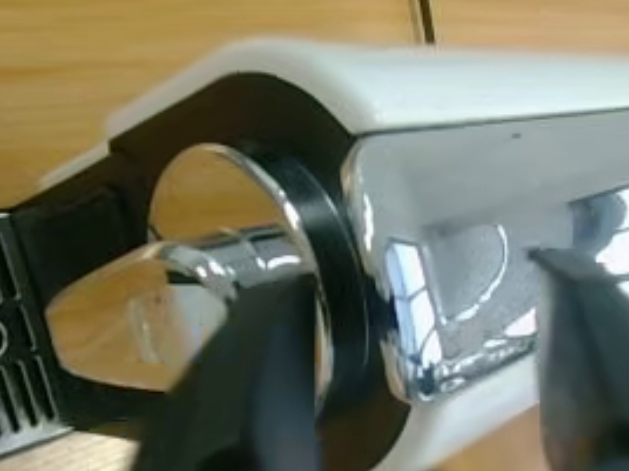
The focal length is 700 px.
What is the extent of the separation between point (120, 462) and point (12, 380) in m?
0.067

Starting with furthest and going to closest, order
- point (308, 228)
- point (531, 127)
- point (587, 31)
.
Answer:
point (587, 31) > point (531, 127) > point (308, 228)

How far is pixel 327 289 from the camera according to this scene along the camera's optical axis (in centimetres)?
12.9

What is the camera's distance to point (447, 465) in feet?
1.412

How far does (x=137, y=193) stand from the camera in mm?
190

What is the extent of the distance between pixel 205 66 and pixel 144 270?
4.9cm

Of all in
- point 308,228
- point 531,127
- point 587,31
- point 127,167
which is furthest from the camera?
point 587,31

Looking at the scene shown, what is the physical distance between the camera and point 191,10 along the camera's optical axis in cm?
35.9

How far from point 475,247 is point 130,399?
0.454 ft

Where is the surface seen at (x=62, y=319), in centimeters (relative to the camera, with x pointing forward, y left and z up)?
(15.7, 5.4, -1.9)

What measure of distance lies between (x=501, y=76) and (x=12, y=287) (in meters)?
0.191

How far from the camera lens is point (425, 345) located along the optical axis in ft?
0.425

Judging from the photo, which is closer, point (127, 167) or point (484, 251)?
point (484, 251)

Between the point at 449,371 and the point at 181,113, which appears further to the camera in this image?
the point at 181,113

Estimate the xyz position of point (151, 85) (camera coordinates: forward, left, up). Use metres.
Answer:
(0.340, 0.072, 0.066)

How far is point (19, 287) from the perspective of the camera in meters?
0.266

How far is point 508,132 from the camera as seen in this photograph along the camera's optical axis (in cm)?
14.8

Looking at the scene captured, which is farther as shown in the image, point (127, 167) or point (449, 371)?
point (127, 167)

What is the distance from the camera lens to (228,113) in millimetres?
154

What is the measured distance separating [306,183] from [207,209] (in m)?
0.026

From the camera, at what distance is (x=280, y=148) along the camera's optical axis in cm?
14.1

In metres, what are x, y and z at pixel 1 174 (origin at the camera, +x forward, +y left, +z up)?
(0.294, 0.120, 0.022)

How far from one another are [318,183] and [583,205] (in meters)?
0.067
